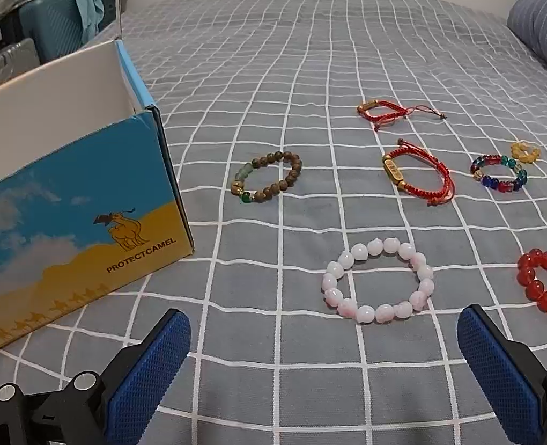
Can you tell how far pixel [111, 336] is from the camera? 18.8 cm
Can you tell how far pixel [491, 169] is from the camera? 28.6 cm
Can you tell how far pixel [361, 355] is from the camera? 17.4 cm
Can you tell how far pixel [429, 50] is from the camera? 64.3 cm
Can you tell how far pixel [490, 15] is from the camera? 84.7 cm
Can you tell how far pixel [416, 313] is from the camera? 18.8 cm
